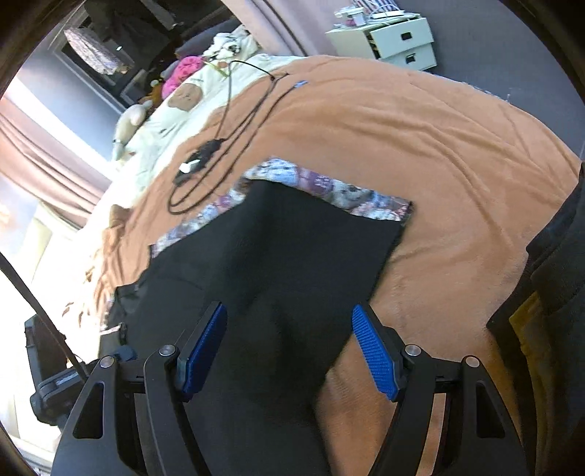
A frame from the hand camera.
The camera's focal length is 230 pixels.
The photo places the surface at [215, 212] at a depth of 0.304 meters.
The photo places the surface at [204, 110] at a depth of 0.800 meters.
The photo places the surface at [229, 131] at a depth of 0.411 meters.
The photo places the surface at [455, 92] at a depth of 0.178 meters.
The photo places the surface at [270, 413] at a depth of 0.133 meters.
